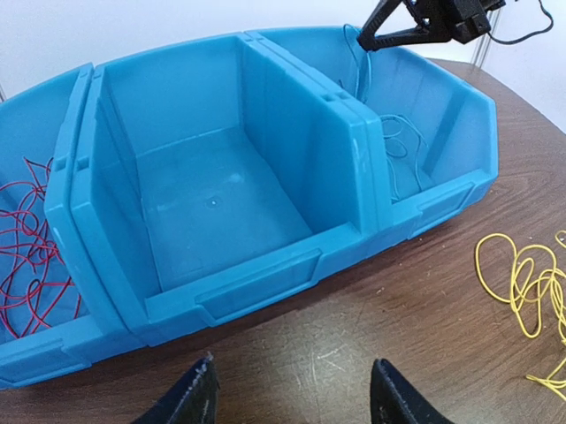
Estimate the camera's range to the spot at pixel 287,256. (in mm) Return JSON. Answer: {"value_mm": 164}
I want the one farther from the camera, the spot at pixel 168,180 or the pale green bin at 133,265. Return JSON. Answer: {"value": null}
Does the spot at pixel 406,108 lie beyond 100 millimeters of the camera? Return JSON. Answer: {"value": true}
is there a blue bin here
Return JSON. Answer: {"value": true}
